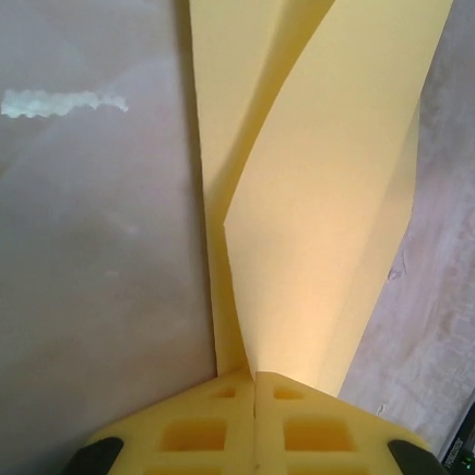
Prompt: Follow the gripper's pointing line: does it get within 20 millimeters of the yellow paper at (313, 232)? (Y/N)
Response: N

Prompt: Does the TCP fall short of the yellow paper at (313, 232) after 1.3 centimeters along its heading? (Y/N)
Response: Y

